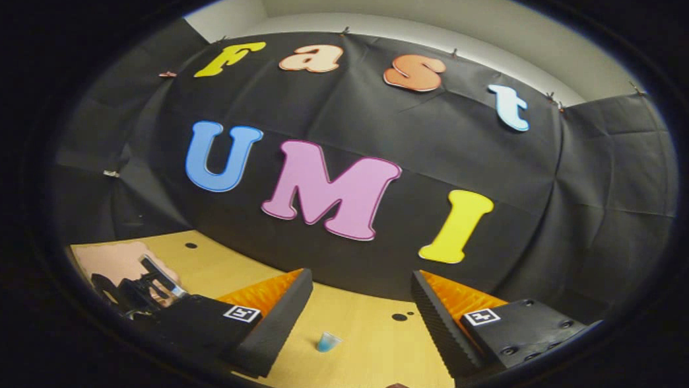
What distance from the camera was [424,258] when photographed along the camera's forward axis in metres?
0.653

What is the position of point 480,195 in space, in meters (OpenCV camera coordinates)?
(0.447, 0.008, 0.584)

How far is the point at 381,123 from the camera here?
24.10 inches

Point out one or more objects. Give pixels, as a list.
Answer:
- suitcase (153, 285)

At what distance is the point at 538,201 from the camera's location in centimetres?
53.9

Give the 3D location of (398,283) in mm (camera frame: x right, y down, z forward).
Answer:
(195, 378, 688)

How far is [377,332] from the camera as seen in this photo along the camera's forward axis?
52.8 centimetres

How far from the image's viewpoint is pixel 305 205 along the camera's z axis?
0.701m

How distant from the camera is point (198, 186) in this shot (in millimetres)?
711

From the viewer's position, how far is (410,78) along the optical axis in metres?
0.576

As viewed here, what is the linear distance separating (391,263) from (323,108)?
64.1cm

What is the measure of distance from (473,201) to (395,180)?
0.278 meters

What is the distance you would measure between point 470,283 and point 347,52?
1096mm

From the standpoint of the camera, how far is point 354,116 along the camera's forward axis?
624 millimetres

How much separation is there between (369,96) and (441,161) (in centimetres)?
33.2
